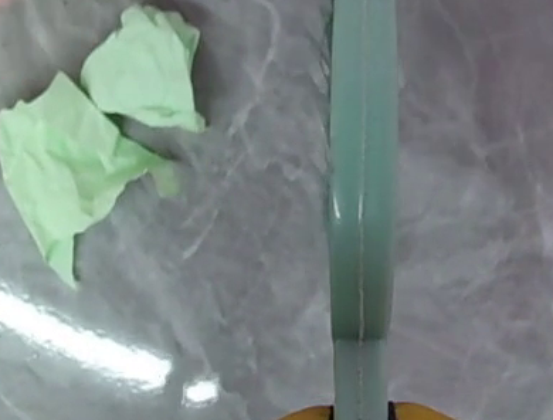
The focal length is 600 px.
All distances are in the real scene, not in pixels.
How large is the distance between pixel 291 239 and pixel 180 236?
0.168ft

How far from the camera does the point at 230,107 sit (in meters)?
0.265

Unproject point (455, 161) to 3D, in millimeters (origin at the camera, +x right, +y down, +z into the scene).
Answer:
(88, -23, 288)

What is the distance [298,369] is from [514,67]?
0.620ft

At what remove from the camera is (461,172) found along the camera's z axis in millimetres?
290

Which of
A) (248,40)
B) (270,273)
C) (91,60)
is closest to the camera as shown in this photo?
(91,60)

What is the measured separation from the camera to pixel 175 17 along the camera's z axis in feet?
0.788

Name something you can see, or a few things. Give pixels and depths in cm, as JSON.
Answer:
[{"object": "brush", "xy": [360, 122], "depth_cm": 7.8}]

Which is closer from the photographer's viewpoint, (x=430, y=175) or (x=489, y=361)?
(x=430, y=175)

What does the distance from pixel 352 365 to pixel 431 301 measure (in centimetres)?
22.8

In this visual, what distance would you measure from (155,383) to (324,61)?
0.575ft

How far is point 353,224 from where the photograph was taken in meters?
0.080

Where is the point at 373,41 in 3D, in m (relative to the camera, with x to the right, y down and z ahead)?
(0.013, -0.023, 0.078)

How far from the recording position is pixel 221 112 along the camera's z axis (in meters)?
0.265

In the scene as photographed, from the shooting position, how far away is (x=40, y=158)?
24.2 cm

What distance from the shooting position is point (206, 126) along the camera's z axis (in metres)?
0.264

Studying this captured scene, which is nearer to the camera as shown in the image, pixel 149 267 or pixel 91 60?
pixel 91 60

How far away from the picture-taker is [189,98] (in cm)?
23.2
